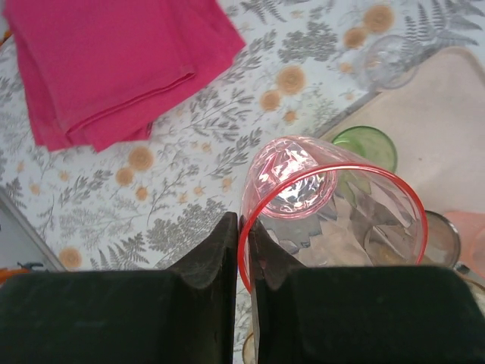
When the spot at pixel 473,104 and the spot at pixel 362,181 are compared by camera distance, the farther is the spot at pixel 473,104.
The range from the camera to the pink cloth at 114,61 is 414 millimeters.
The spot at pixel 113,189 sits 484 millimeters from the camera.
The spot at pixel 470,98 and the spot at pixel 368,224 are 384 millimeters apart.
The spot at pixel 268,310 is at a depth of 49 millimeters.
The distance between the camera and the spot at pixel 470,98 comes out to 413 millimeters.
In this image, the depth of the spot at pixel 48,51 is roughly 417 millimeters.
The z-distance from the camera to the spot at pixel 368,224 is 162 millimeters.
